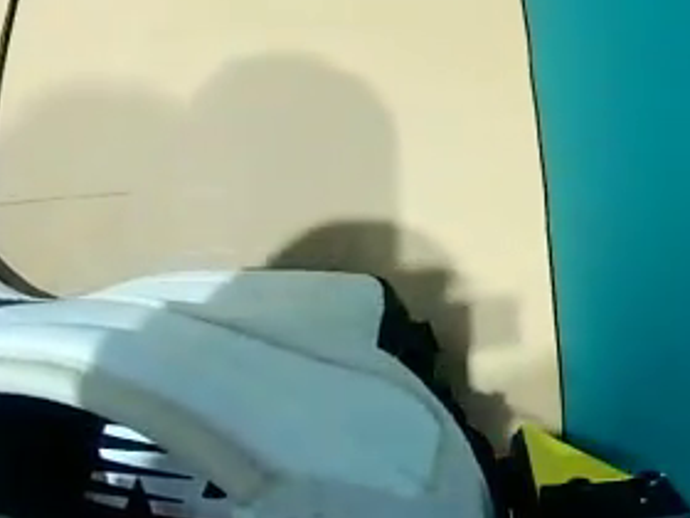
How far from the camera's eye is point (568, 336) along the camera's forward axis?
0.545ft

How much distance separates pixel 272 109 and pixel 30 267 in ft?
0.344

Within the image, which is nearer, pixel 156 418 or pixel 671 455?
pixel 156 418

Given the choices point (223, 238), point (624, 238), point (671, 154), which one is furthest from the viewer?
point (223, 238)

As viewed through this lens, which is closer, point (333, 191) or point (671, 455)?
point (671, 455)

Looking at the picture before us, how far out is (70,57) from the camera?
169mm

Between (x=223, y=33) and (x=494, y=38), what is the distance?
100 mm

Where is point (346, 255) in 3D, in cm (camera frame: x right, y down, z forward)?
(0.0, -0.1, 17.2)

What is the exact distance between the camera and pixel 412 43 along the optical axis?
0.579 ft

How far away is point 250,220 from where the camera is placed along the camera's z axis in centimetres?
17.1

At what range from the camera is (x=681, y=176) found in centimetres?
10.1

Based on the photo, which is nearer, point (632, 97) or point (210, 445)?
point (210, 445)

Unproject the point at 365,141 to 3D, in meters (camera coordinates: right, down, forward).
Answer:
(0.006, -0.039, 0.174)

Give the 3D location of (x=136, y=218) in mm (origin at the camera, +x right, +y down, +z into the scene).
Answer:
(-72, -13, 169)

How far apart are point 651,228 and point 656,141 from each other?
0.022 m

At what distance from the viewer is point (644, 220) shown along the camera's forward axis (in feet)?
0.386

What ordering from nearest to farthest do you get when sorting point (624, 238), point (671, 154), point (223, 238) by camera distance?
point (671, 154)
point (624, 238)
point (223, 238)

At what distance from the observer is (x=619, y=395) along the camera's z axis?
5.26 inches

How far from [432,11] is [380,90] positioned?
38 millimetres

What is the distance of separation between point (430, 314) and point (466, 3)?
117mm

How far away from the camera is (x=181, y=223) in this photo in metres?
0.170

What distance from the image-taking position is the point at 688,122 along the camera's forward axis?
0.315ft

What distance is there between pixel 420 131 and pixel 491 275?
5.5 centimetres
